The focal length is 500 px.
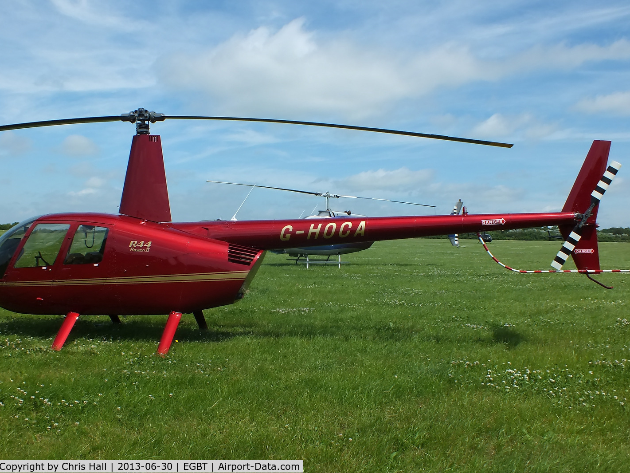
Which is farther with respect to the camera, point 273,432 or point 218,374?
point 218,374

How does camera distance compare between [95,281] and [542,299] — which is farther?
[542,299]

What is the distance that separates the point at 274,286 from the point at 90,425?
1183cm

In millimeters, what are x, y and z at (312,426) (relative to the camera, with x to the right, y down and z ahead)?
(-23, 1890, 4954)

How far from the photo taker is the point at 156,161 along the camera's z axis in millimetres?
8164

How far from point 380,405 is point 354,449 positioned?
3.83ft

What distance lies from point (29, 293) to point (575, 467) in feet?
25.7

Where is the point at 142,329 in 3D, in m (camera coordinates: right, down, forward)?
(-3.29, 1.78, 9.38)

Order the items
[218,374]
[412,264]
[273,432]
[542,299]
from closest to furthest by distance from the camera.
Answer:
1. [273,432]
2. [218,374]
3. [542,299]
4. [412,264]

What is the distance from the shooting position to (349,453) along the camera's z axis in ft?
14.6

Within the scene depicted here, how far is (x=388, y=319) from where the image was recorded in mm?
10987

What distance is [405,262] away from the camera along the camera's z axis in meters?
31.0

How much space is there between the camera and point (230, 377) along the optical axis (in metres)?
6.34

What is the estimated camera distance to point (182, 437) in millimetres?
4580

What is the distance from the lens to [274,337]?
905cm

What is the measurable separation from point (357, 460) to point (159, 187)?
5737 millimetres

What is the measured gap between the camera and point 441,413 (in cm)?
540

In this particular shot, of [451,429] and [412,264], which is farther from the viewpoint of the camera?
[412,264]

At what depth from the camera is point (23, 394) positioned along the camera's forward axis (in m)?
5.05

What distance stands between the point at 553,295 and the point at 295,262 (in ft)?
51.7

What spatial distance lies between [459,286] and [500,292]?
1.64 meters

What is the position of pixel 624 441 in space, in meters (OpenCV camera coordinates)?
(3.05, 2.02, 4.99)

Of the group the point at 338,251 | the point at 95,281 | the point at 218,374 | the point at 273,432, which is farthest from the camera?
the point at 338,251
